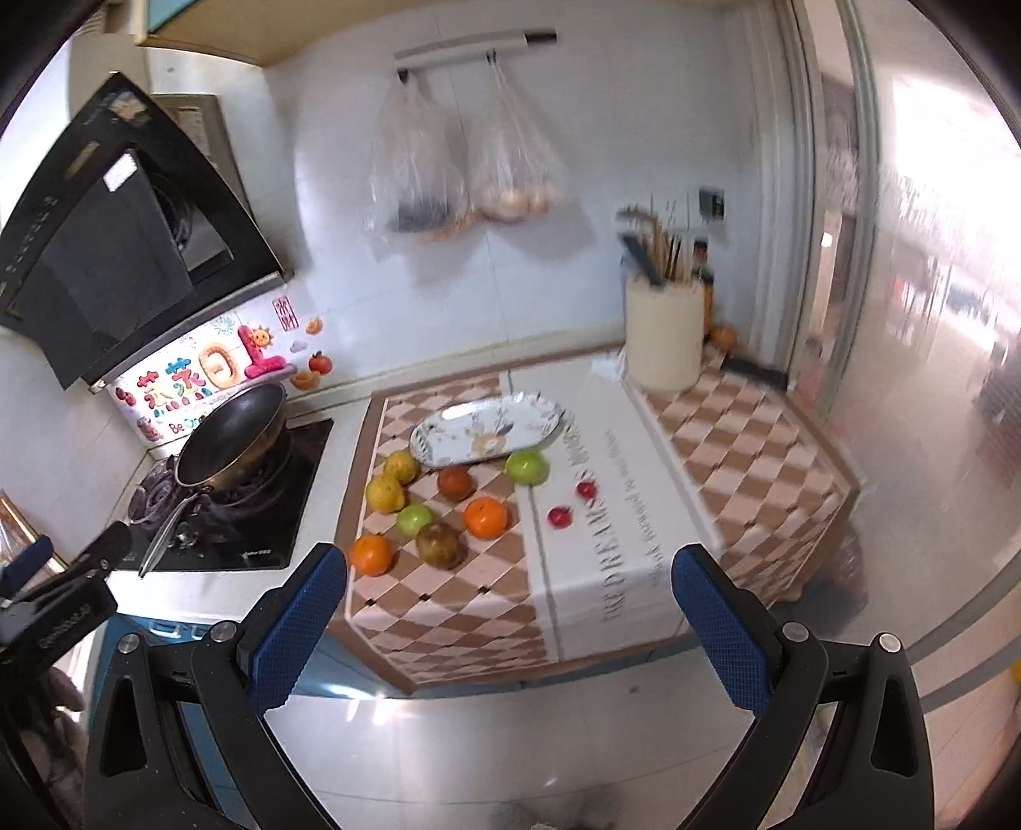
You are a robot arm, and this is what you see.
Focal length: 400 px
Which way should someone move the cream utensil holder at column 664, row 339 so it appears centred left-to-right in the photo, with the camera unchanged?
=> Left.
To place the cream utensil holder at column 664, row 339 at the brown fruit at column 439, row 544, which direction across the image would it travel, left or right?
=> Left.
Which horizontal direction does the empty patterned oval plate at column 447, row 447 take toward the cream utensil holder at column 664, row 339 in this image, right or left?
=> Right.
